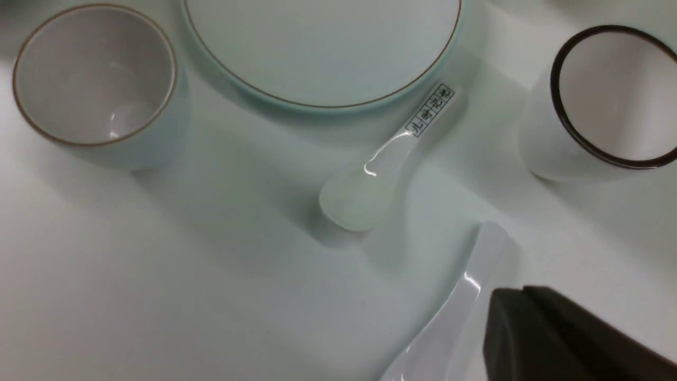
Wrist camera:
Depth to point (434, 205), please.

About 302 mm

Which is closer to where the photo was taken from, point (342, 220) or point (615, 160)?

Point (615, 160)

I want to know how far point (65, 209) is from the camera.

About 280 mm

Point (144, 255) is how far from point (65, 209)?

About 54 mm

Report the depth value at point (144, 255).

About 278 mm

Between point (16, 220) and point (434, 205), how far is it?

About 246 mm

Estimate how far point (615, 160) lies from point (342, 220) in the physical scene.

About 148 mm

